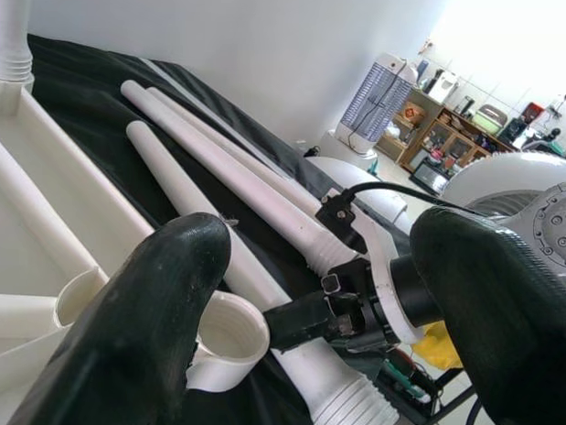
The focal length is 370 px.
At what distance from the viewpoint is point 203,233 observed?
0.085 m

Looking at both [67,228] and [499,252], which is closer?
[499,252]

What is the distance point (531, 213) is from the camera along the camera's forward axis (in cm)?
24.4

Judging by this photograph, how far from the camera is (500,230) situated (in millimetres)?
76

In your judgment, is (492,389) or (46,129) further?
(46,129)

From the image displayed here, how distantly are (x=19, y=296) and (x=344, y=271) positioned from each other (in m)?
0.181

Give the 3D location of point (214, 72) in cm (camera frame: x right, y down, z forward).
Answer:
(-15.2, -31.0, 82.3)

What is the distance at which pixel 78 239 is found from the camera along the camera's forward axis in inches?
8.61

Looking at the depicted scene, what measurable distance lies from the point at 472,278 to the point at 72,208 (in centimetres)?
24.3

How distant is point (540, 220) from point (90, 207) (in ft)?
0.970

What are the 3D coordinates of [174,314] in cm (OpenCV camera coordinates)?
(-2.0, 1.8, 6.7)

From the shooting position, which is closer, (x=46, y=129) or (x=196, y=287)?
(x=196, y=287)

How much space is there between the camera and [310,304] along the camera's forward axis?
0.247 m

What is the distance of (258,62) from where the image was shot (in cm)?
86.6

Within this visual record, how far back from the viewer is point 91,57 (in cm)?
55.4

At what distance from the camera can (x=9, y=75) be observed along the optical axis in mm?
302

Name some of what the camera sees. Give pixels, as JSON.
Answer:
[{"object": "socket", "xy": [231, 338]}, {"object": "leg", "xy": [258, 285]}]

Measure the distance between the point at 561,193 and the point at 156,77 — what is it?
62.3 centimetres
